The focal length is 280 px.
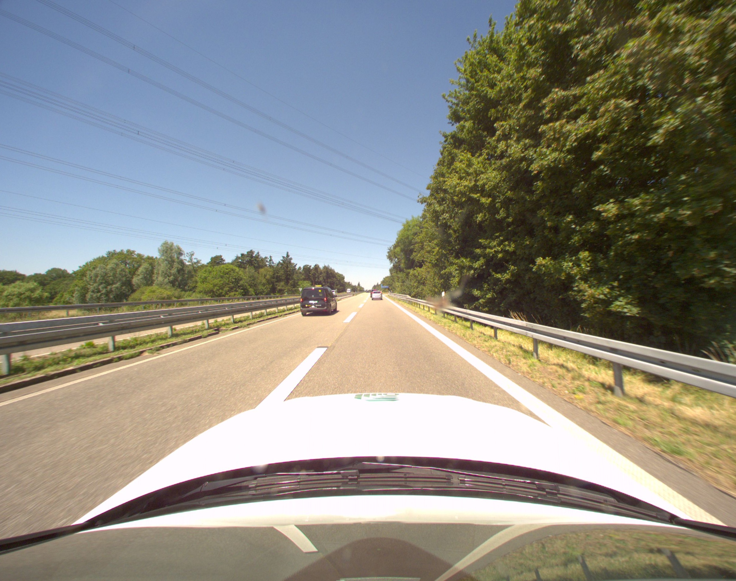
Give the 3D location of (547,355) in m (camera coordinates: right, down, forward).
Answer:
(3.88, 1.48, 6.15)

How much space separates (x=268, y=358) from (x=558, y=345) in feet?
19.8

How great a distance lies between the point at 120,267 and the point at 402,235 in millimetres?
76403

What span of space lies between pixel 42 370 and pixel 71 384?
1298 mm

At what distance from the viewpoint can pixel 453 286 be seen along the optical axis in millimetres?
13627

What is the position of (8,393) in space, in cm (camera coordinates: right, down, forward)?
(-578, 163, 436)

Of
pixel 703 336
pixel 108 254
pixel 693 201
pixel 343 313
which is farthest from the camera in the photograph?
pixel 108 254

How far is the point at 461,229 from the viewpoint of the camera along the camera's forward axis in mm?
13456

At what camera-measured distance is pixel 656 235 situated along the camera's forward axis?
18.2ft

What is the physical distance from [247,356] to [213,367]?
1.06 m

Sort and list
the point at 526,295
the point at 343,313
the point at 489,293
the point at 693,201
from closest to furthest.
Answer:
the point at 693,201 → the point at 526,295 → the point at 489,293 → the point at 343,313

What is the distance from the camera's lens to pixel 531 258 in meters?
9.24

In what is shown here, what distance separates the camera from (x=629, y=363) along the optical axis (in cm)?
359

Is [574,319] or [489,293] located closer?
[574,319]

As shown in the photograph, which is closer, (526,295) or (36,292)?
(526,295)

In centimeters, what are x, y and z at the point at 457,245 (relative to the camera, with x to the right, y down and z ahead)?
(434, -223, 1425)

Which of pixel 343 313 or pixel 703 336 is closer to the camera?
pixel 703 336

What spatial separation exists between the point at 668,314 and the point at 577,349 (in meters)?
2.56

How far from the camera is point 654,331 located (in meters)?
6.96

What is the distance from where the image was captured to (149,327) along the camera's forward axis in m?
7.94

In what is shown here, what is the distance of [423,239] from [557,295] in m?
27.6

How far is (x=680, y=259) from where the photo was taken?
15.3 feet

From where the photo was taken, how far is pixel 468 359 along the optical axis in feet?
19.6
